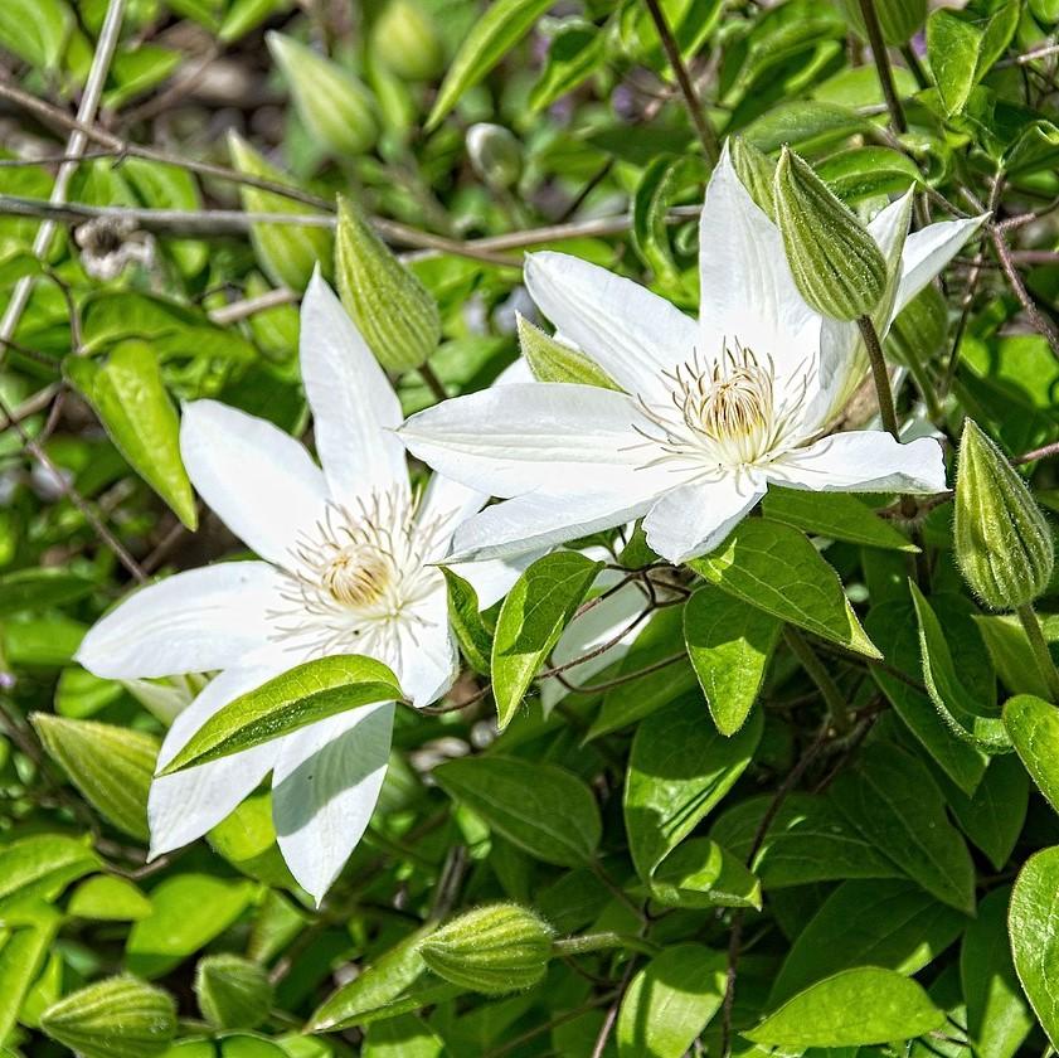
physical length of the small green leaflet @ (287, 707) (mm): 49
the green flower bud @ (999, 528) longest visible dimension (mm): 37
the white flower petal @ (528, 437) breadth (mm): 22
